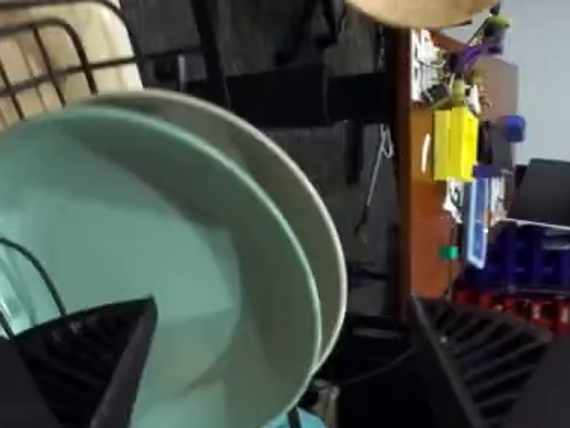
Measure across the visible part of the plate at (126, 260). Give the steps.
Actual size ≈ 17.0 cm
Edge pixels: (43, 116), (276, 417)
Size in the image = √((276 − 43)² + (417 − 116)²) = 381 px
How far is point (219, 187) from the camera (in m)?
0.23
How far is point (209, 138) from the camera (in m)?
0.24
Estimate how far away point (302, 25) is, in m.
2.32
